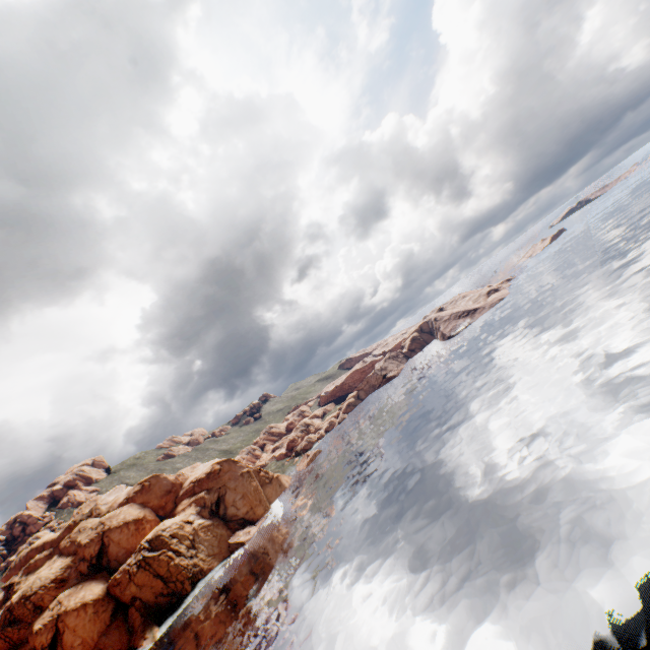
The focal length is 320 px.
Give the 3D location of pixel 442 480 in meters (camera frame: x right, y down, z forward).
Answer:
(15.93, 21.17, 44.12)

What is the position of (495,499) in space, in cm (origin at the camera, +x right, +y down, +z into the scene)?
(1786, 1829, 3412)

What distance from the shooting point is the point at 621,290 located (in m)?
58.6

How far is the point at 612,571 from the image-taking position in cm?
2111

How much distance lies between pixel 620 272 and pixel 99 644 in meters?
132

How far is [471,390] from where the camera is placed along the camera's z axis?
6581cm

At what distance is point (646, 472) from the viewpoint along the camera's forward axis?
25.4 m

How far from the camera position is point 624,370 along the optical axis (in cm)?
3834

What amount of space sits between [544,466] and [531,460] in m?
2.17

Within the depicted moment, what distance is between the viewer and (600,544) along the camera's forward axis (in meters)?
23.0

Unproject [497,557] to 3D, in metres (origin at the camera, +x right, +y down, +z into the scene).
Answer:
(14.81, 19.96, 27.95)

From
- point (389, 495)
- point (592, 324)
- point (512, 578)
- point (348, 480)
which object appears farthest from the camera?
point (348, 480)

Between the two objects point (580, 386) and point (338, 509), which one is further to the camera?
point (338, 509)

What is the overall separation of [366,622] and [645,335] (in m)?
47.0

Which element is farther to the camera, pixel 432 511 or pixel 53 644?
pixel 53 644

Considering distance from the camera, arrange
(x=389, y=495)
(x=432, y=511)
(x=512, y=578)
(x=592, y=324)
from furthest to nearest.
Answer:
(x=592, y=324) > (x=389, y=495) > (x=432, y=511) > (x=512, y=578)

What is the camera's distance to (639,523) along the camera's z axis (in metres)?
22.5

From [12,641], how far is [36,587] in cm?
952

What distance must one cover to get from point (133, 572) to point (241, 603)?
38.0 meters

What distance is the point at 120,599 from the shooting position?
2872 inches

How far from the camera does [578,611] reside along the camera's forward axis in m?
20.5

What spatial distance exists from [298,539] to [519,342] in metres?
60.5

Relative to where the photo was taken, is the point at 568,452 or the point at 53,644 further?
the point at 53,644
